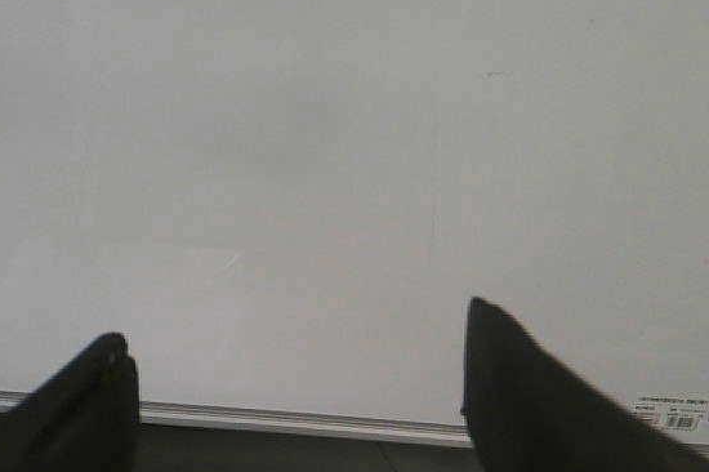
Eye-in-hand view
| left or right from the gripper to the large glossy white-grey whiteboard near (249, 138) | left |
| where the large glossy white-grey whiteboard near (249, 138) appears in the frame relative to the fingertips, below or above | above |
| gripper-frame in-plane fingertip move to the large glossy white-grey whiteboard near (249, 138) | left by 3.0 centimetres, down by 2.3 centimetres |
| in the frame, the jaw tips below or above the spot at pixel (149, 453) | above |
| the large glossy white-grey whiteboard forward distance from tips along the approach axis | 25.5 centimetres |
